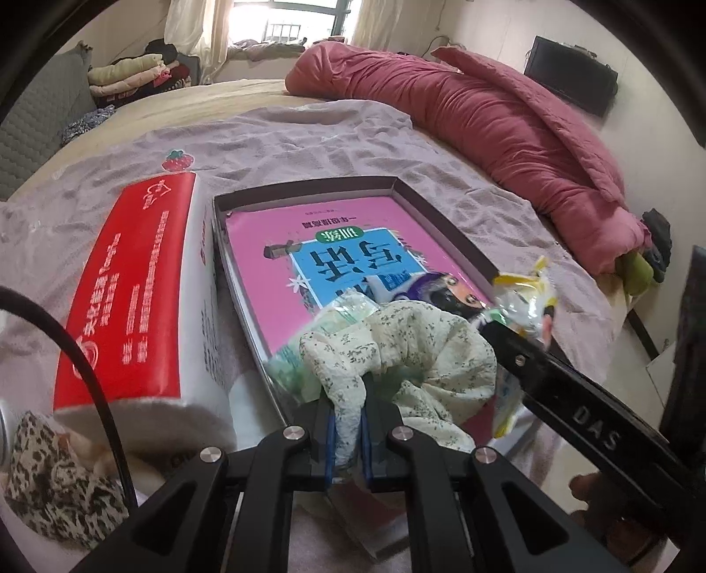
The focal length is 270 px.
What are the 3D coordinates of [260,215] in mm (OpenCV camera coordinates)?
(-89, -93, 251)

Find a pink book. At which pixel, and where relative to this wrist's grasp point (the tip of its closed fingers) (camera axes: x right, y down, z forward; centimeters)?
(343,247), offset (-0.5, -9.1, 11.8)

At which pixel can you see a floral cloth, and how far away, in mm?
[406, 353], 118 mm

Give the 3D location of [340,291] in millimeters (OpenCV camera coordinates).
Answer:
(-7, -13, 214)

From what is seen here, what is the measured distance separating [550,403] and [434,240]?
9.49 inches

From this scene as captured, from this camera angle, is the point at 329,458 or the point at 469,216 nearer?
the point at 329,458

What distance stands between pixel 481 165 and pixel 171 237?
2.315ft

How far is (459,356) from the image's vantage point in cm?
11.2

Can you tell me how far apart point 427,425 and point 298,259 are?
173mm

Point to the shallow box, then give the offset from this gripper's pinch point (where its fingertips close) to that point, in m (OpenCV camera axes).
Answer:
(397, 182), offset (0.061, -0.193, 0.183)

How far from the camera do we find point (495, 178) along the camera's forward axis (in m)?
0.530

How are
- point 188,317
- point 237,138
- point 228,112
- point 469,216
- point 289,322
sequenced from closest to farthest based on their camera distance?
1. point 188,317
2. point 289,322
3. point 469,216
4. point 237,138
5. point 228,112

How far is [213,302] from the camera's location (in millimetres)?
155

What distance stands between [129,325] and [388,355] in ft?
0.365

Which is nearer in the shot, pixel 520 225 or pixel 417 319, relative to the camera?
pixel 417 319

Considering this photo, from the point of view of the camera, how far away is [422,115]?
652mm

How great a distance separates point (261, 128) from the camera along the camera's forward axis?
432mm

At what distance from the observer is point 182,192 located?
142 mm

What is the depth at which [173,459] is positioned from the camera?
4.59 inches

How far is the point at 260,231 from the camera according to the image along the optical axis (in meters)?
0.239

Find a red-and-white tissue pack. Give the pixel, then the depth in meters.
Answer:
(133, 299), 0.088 meters
